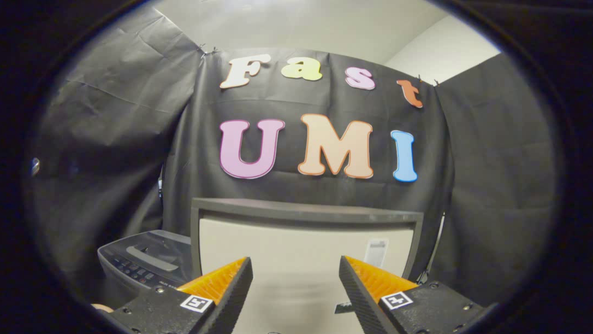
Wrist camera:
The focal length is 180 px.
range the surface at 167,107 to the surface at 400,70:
65.2 centimetres.
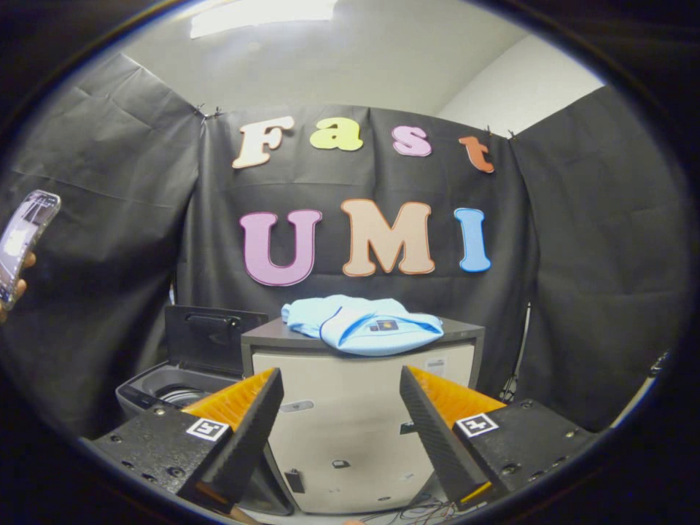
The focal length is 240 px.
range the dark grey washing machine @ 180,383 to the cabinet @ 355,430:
53.2 centimetres.
